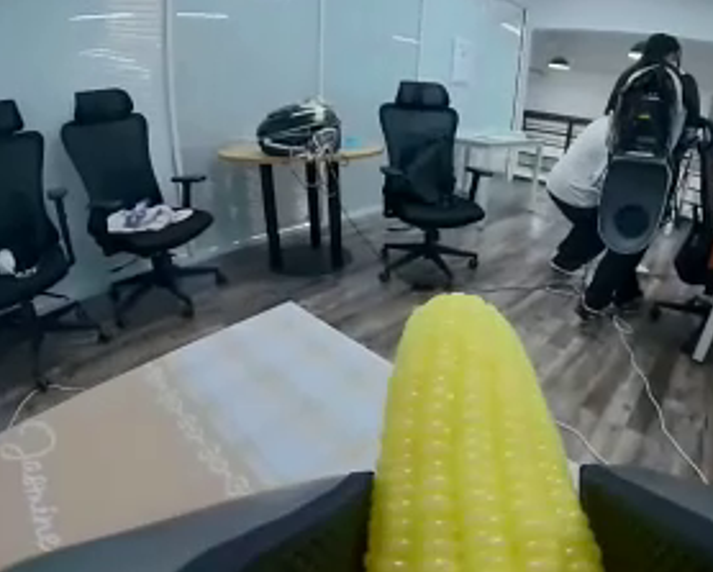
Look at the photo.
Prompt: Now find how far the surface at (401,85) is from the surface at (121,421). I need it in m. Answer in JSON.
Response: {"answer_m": 2.20}

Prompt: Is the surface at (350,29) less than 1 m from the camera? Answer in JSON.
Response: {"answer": false}

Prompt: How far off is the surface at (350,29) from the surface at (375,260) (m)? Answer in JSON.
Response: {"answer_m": 1.68}

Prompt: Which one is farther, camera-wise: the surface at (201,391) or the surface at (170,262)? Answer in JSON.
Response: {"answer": "surface at (170,262)"}

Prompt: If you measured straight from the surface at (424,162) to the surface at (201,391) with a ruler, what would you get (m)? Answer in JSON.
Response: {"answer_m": 1.93}

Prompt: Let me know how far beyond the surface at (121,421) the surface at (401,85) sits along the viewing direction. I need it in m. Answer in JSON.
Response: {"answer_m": 1.72}

